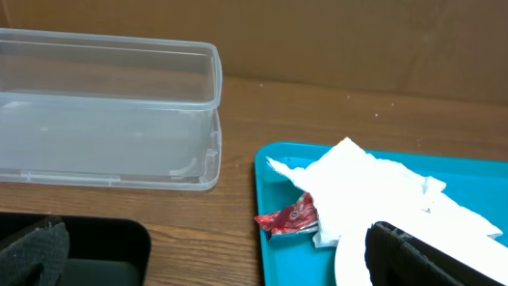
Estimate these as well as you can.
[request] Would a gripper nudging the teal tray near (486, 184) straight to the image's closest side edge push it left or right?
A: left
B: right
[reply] B
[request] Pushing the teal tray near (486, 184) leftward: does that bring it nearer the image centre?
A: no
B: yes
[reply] B
